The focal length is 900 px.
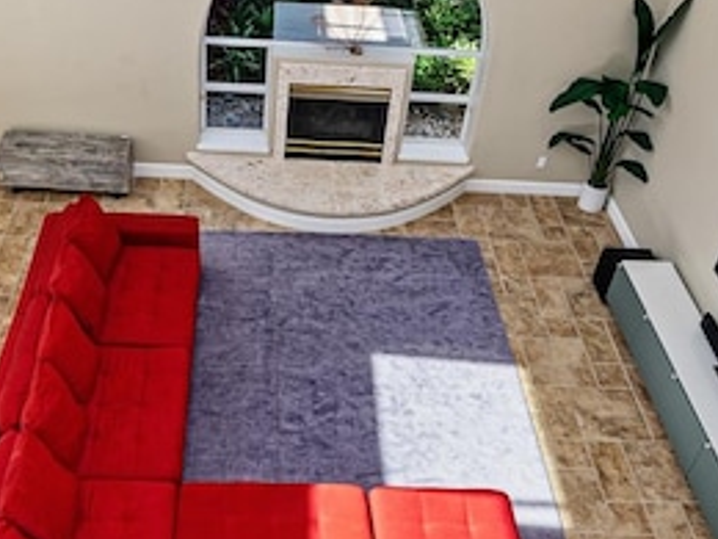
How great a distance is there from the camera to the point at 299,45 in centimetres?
708

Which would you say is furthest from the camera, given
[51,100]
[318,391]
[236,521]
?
[51,100]

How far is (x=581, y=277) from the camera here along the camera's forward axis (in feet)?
23.4

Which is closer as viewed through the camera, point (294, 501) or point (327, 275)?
point (294, 501)

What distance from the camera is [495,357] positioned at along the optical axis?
6292 millimetres

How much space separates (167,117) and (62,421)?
3407 mm

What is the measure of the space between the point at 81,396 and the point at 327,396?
165 centimetres

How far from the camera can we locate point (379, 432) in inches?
223

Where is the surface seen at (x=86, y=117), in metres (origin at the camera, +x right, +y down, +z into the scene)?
(-2.24, -1.25, 7.15)

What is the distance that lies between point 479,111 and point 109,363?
375 centimetres

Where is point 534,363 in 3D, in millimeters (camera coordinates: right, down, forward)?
(1176, 642, 6304)

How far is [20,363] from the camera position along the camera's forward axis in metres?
4.68

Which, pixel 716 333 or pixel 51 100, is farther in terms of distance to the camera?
pixel 51 100

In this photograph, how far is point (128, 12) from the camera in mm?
6628

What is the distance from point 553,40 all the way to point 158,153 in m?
3.29

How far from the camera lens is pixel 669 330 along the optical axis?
6.05 meters

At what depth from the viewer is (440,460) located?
5.56 m

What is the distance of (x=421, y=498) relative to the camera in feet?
15.8

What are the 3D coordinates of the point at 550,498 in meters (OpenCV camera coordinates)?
(1.11, 1.35, 5.45)

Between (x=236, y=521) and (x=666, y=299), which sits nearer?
(x=236, y=521)

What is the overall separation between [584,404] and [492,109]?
2.59 m

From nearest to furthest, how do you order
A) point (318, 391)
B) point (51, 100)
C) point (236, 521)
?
point (236, 521) → point (318, 391) → point (51, 100)

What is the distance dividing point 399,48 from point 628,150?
6.68ft
